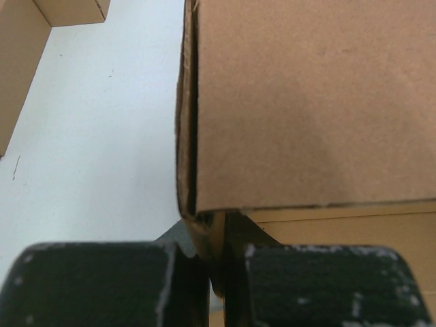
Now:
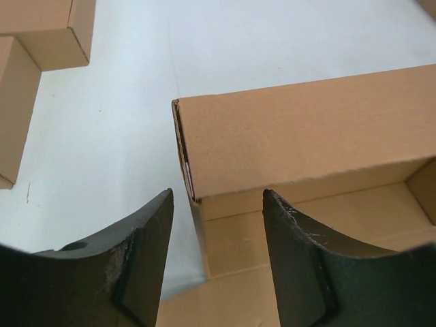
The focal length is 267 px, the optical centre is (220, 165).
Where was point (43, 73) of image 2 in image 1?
[53, 28]
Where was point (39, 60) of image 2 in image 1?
[49, 14]
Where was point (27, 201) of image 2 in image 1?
[13, 179]
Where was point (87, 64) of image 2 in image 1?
[103, 20]
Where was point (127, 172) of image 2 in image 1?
[133, 154]
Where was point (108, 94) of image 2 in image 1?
[123, 57]
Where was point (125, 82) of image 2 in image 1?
[144, 43]
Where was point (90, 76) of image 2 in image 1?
[105, 35]
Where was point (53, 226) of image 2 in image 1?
[38, 212]
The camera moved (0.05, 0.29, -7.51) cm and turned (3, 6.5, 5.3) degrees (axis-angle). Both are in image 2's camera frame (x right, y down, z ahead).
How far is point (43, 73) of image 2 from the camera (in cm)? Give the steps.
Same point in image 1: (53, 28)
Lens distortion: small
With the camera's turn undone = (53, 28) rotated by (-3, -6.5, -5.3) degrees = (0, 53)
Shift in x = 0 - 43 = -43 px
Pixels from centre = 0 - 220 = -220 px
Depth = (focal length * move right - pixels from centre * move ahead) / shift = (267 * 0.05 - (-220) * (-7.51)) / (-43) = (13.35 - 1652.2) / (-43) = -1638.85 / (-43) = 38.1 cm
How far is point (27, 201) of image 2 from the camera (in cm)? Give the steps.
Same point in image 1: (13, 179)
Lens distortion: small
With the camera's turn undone = (13, 179) rotated by (-3, -6.5, -5.3) degrees = (-39, 218)
Shift in x = -39 - 27 = -66 px
Pixels from centre = -39 - 220 = -259 px
Depth = (focal length * move right - pixels from centre * move ahead) / shift = (267 * 0.05 - (-259) * (-7.51)) / (-66) = (13.35 - 1945.09) / (-66) = -1931.74 / (-66) = 29.3 cm
